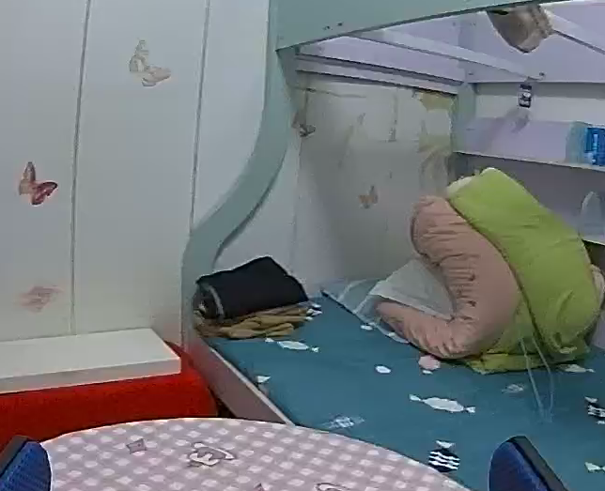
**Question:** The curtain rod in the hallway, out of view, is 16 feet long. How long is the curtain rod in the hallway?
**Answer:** 16 feet long.

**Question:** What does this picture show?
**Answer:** It shows the lower bunk of a bed with bedding piled on it, next to a wall with butterfly decorations.

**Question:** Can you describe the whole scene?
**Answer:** A bunk bed with a pale green frame stands in a room with light walls decorated with butterflies. Its lower bunk has a teal fish-patterned cover, with folded dark and tan cloth near one end and a pink and green bundle of bedding further along. In front are a checked tabletop and a red item with a white slab on top.

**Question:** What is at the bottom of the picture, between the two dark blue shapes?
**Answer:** It is a rounded tabletop with a pink and white checked pattern.

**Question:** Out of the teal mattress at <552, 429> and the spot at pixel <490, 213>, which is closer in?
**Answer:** the teal mattress at <552, 429>

